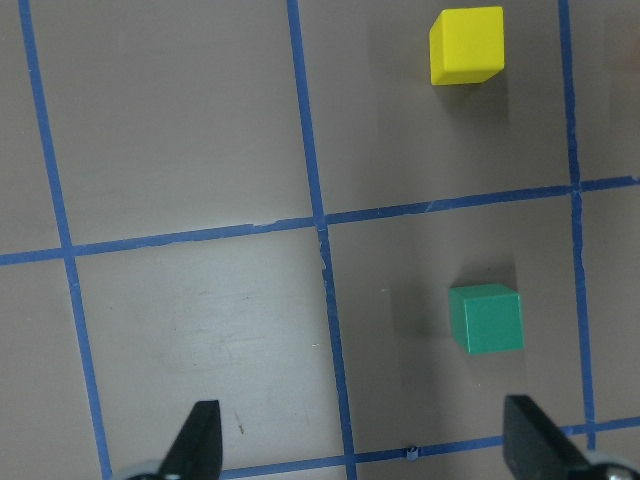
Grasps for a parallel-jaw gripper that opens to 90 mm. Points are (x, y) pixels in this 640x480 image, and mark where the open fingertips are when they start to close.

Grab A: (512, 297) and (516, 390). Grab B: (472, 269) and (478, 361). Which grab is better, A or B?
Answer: B

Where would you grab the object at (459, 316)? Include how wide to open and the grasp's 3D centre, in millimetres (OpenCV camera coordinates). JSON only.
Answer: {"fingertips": [[451, 351], [515, 280]], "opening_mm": 87, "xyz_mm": [147, 68, 425]}

